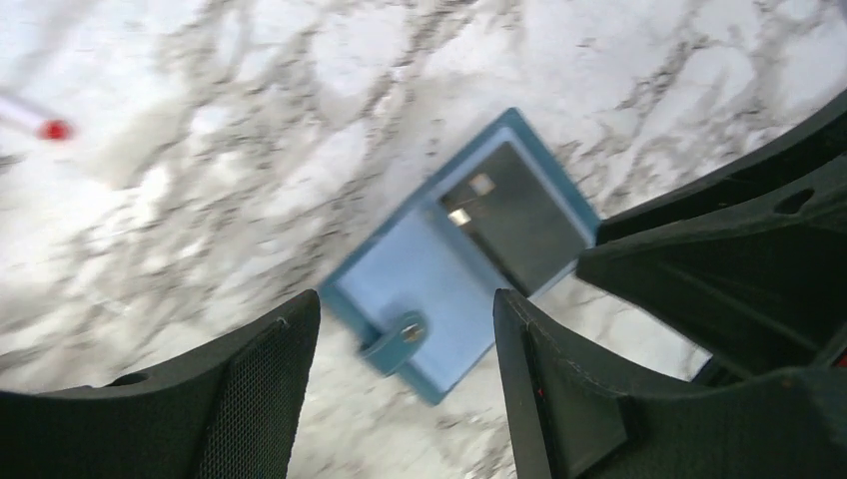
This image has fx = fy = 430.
* **the red-and-white pen left/right of gripper:** Left.
* **depth at the red-and-white pen:** 195 mm.
